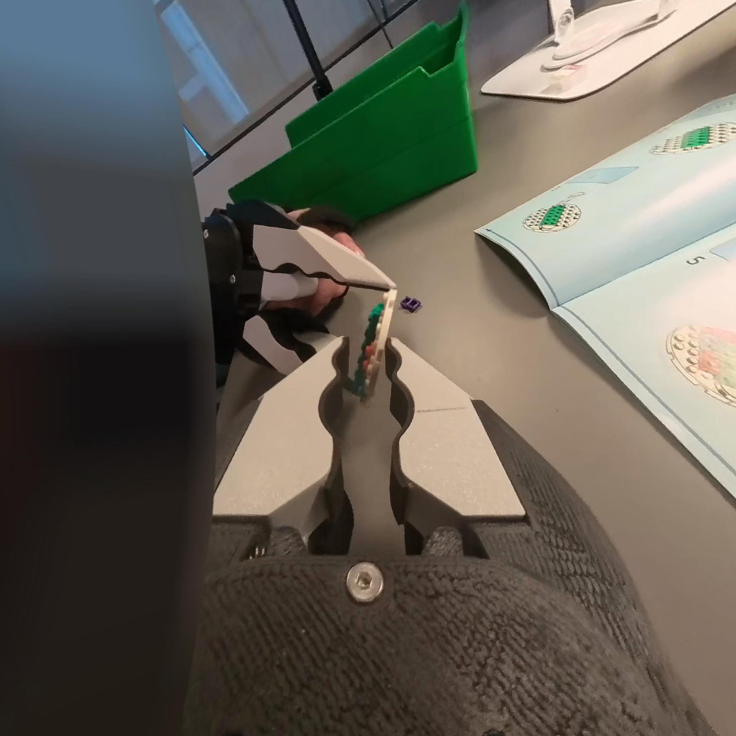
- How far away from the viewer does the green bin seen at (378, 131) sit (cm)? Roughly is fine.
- The range from the camera to the green bin seen at (378, 131) is 29 centimeters.
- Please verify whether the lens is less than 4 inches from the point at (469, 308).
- no
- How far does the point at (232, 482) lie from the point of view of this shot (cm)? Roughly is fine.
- The point at (232, 482) is at a depth of 7 centimeters.
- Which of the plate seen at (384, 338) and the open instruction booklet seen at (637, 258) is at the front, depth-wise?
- From the camera's viewpoint, the closer of the plate seen at (384, 338) and the open instruction booklet seen at (637, 258) is the plate.
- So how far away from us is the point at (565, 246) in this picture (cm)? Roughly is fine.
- The z-distance from the camera to the point at (565, 246) is 18 centimeters.
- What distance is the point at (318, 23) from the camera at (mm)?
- The estimated depth of the point at (318, 23) from the camera is 1939 millimeters.
